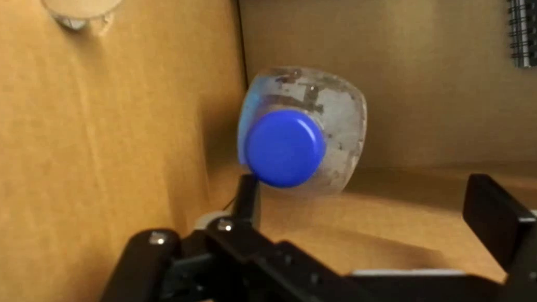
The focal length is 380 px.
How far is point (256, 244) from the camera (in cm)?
10.2
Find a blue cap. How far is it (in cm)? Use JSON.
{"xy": [285, 142], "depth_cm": 14.3}
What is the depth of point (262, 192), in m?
0.265
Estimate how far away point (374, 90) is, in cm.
30.3
